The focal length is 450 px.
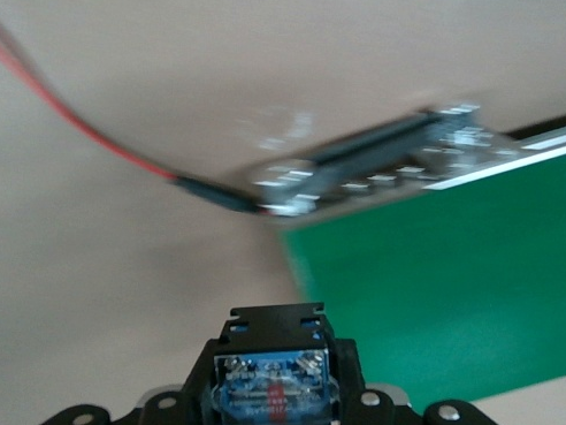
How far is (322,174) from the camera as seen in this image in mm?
220

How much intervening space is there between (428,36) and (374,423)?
22.1cm

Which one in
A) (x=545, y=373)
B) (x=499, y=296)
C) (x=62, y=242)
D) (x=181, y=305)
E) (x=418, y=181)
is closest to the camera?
(x=418, y=181)

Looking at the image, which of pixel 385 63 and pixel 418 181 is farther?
pixel 385 63

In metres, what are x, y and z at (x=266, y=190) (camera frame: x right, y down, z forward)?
(-0.008, -0.011, 0.220)

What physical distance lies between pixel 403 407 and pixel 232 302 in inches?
8.33

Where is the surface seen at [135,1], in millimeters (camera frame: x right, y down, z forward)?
(-80, -115, 242)

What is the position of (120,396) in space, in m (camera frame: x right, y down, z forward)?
(-0.124, 0.141, 0.353)

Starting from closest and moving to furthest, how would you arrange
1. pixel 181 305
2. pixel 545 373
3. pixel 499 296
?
pixel 499 296
pixel 545 373
pixel 181 305

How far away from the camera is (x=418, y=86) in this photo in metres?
0.26

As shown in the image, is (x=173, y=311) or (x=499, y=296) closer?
(x=499, y=296)

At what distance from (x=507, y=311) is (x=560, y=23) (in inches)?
6.79

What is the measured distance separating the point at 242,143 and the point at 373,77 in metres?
0.09

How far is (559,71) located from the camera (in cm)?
26.1

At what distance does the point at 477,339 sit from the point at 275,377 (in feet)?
0.56

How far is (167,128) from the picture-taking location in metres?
0.27

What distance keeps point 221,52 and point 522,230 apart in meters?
0.19

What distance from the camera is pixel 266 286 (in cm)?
31.7

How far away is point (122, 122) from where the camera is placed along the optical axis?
0.880 ft

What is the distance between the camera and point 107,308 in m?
0.32

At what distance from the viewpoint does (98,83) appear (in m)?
0.26

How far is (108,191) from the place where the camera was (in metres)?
0.29

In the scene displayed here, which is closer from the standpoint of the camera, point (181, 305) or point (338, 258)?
point (338, 258)
